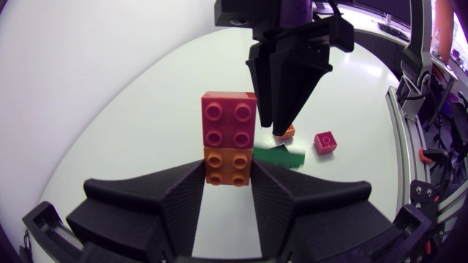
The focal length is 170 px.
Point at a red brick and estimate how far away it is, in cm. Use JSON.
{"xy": [228, 120], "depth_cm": 9.7}
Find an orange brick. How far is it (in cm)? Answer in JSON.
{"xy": [228, 167], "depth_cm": 10.5}
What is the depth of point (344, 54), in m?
0.464
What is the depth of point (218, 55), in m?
0.584
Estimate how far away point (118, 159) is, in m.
0.325
